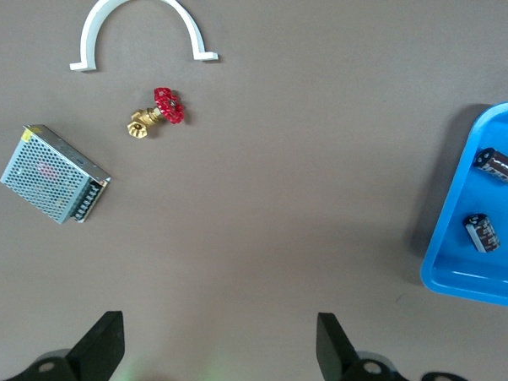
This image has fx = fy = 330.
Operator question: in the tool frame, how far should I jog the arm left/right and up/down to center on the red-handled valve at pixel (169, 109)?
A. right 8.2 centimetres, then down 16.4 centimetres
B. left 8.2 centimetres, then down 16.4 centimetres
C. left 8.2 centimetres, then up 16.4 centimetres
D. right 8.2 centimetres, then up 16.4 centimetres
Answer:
C
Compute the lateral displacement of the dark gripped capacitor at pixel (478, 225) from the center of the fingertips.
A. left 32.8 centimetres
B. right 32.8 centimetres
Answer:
B
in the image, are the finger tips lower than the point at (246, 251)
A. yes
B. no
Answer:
A
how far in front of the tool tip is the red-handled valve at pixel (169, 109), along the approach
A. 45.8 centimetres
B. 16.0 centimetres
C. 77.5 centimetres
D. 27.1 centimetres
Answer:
D
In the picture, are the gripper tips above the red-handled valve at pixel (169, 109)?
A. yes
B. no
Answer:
B
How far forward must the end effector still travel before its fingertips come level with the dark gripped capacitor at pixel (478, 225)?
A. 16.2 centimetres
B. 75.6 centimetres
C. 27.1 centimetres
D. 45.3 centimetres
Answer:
C
